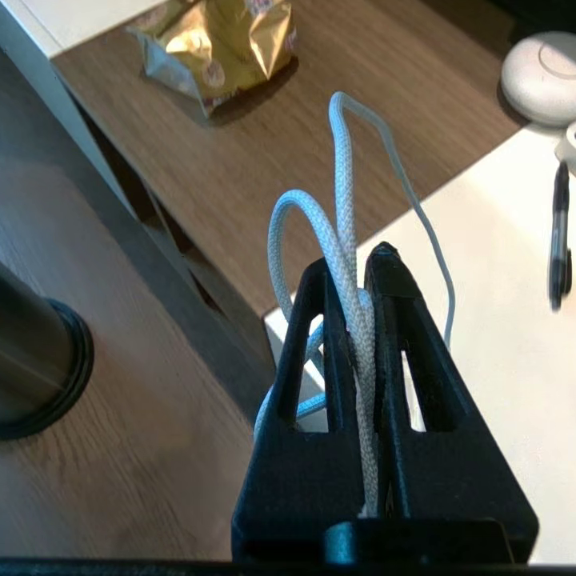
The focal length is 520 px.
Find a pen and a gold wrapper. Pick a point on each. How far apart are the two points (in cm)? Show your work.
Pen: at (558, 234), depth ≈ 42.6 cm
Gold wrapper: at (218, 42), depth ≈ 45.5 cm
Difference across the image ≈ 33.7 cm
Depth difference = 45.5 − 42.6 = 2.9 cm
Straight-line distance = √(difference across the image² + depth difference²) = √(33.7² + 2.9²) = 33.8 cm
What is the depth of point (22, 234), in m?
0.927
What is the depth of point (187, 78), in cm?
45.1
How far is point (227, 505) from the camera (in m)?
0.721
